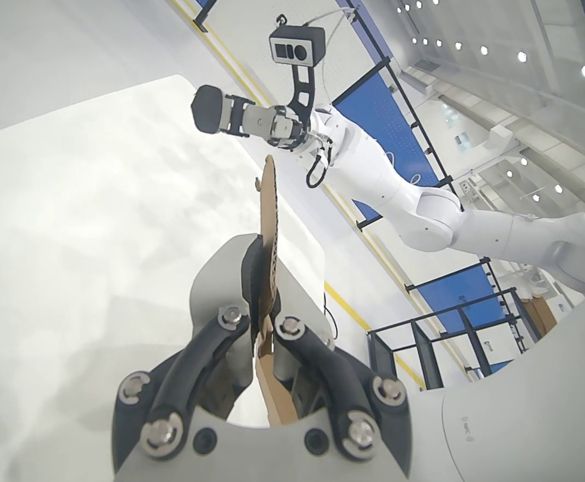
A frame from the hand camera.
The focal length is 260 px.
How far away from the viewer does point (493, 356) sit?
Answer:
Roughly 361.2 cm
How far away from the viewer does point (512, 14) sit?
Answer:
Roughly 389.6 cm
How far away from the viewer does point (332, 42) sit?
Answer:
Roughly 248.7 cm
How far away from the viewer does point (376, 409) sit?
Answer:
Roughly 6.7 cm
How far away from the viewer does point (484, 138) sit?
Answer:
Roughly 518.4 cm
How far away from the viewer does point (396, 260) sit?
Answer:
Roughly 383.3 cm
